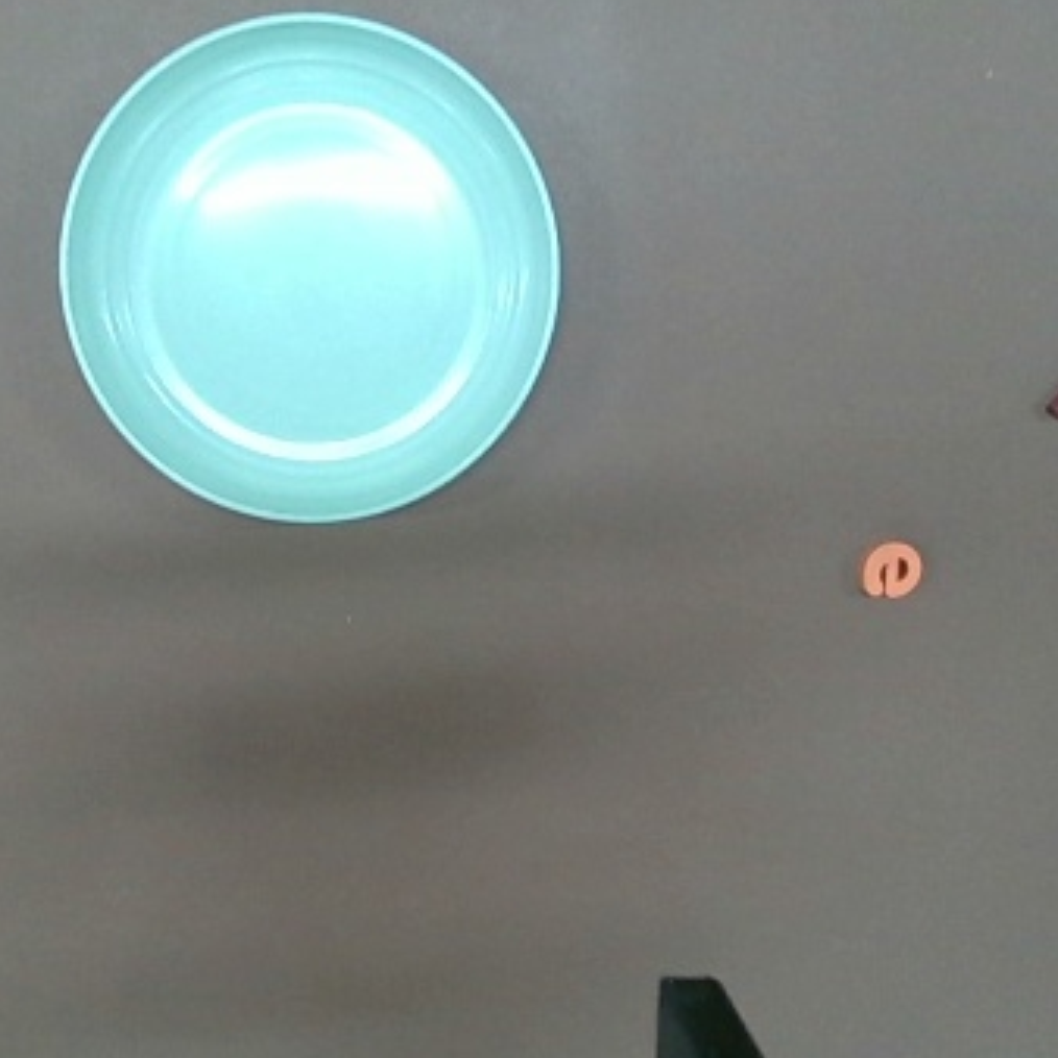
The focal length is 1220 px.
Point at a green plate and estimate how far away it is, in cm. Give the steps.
Pixel: (311, 233)
Edges: (132, 89), (488, 446)
Size in pixels = √((488 - 132)² + (446 - 89)²) = 504 px
Real size ≈ 19.7 cm
Distance from the camera = focal length · real size / size in pixels = 1220 · 19.7 / 504 = 47.7 cm
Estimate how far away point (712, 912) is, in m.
0.567
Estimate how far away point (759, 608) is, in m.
0.537
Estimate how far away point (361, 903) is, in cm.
56.3
